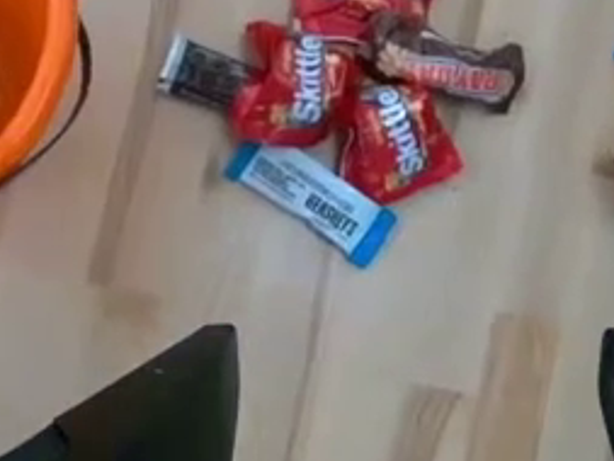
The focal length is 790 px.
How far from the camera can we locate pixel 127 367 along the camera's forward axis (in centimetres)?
40.1

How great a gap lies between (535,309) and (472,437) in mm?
81

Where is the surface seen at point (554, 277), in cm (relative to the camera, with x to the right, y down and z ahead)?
(14.5, 2.8, 45.1)

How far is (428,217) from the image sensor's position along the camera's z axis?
1.433 ft

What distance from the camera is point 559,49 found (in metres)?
0.46

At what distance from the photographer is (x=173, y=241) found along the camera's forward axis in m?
0.41

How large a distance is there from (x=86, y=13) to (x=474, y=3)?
0.703 ft

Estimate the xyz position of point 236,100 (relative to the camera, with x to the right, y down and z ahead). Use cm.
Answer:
(-3.4, -6.5, 39.5)

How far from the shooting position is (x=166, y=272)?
1.335 ft

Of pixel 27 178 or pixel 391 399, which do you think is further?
pixel 391 399

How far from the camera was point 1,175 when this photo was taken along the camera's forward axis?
26.5 cm

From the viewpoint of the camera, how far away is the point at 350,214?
0.41 m

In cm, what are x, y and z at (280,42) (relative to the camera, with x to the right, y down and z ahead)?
(-1.3, -9.6, 40.2)

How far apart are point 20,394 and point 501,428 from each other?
25.6 centimetres

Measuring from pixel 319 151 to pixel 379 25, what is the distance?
0.07 meters

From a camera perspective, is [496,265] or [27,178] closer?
[27,178]

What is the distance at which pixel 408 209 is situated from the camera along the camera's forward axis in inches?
17.10

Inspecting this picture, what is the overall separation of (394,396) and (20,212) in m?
0.22

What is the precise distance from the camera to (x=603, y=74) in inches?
18.25

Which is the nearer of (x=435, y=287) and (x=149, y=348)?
(x=149, y=348)

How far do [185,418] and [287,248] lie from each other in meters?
0.34
